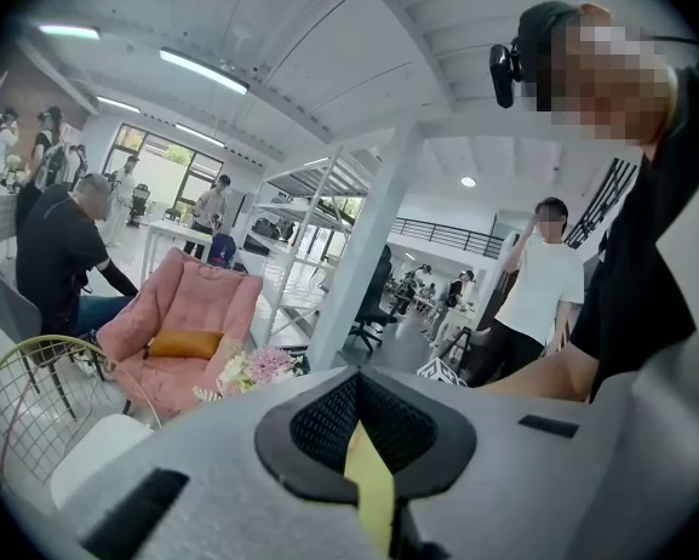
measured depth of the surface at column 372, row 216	149.0 cm.
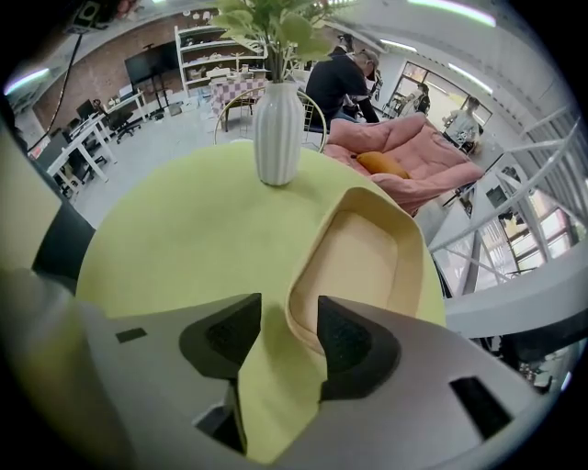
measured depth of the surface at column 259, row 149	15.4 cm.
